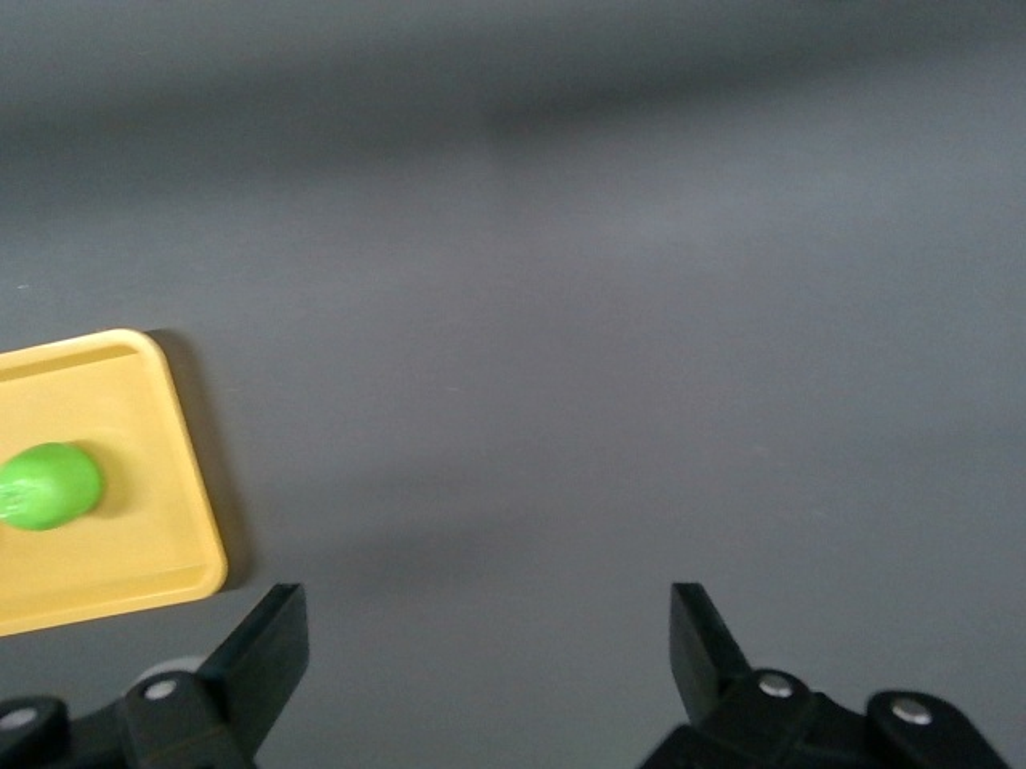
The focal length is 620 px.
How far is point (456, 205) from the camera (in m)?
0.550
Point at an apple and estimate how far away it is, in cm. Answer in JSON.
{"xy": [50, 486], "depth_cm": 54.5}
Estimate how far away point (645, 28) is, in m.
0.518
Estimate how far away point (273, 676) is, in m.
0.133
